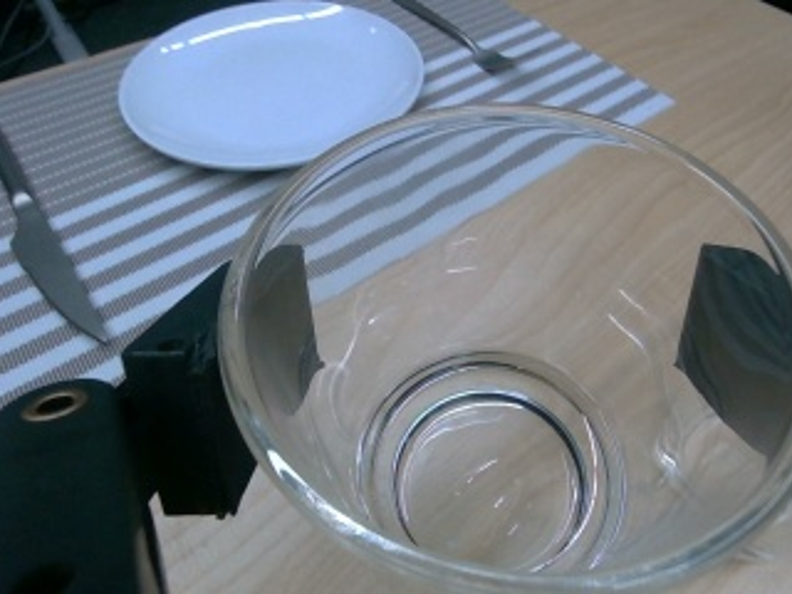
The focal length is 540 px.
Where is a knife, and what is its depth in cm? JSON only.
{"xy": [43, 258], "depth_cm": 28.3}
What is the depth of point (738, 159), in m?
0.36
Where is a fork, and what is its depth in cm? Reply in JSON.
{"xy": [491, 60], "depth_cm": 41.6}
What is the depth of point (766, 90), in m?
0.41
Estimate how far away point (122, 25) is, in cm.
172.5
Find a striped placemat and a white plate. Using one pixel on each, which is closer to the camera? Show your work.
Striped placemat: at (152, 216), depth ≈ 30.7 cm
White plate: at (266, 80), depth ≈ 37.8 cm
Depths: 30.7 < 37.8
Answer: striped placemat
